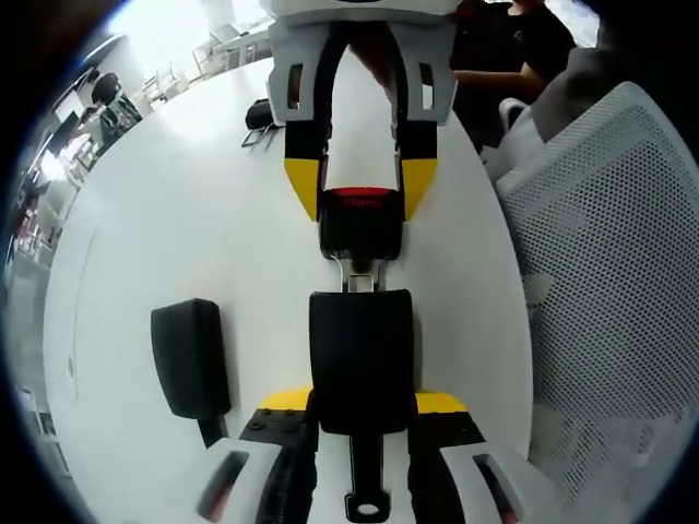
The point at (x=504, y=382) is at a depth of 11.7 centimeters.
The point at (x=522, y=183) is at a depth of 15.0 centimeters.
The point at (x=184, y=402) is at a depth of 9.6 centimeters.
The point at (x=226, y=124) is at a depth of 19.9 centimeters.
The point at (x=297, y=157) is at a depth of 11.6 centimeters.
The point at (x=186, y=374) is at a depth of 9.7 centimeters.
